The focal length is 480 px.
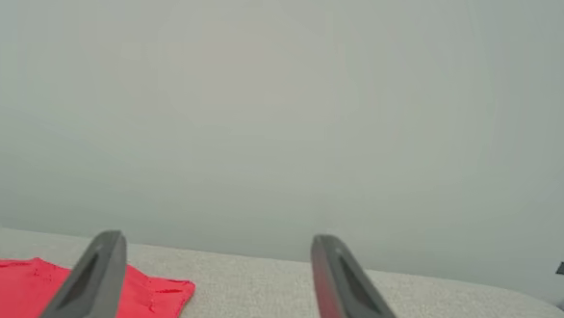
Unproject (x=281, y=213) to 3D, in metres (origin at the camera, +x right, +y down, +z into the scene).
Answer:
(-0.001, 0.075, 0.642)

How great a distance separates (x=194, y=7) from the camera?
52.0 centimetres

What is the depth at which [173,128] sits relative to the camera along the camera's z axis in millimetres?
603

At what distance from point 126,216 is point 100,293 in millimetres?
642

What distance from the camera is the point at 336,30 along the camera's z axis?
0.512m

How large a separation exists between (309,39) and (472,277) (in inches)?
14.65

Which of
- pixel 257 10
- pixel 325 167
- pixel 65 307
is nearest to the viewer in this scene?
pixel 65 307

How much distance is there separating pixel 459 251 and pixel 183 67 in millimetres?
411

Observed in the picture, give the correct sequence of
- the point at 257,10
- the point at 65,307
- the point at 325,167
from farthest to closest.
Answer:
the point at 325,167
the point at 257,10
the point at 65,307

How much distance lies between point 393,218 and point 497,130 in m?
0.154

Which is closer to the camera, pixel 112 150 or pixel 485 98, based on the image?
pixel 485 98

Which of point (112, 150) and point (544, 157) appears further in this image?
point (112, 150)

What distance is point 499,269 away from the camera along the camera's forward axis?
2.071ft

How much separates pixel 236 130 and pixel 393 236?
9.58 inches

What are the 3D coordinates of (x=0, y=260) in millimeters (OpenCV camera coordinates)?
(-281, 101, 427)

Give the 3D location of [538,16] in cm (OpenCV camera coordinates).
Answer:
(22.9, -12.7, 47.9)

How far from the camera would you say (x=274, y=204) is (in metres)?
0.636

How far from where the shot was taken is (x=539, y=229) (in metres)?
0.594

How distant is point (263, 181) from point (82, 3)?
1.012 feet

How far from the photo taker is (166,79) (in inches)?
22.42

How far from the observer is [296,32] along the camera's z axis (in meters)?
0.518

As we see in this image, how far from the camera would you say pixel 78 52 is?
568 millimetres
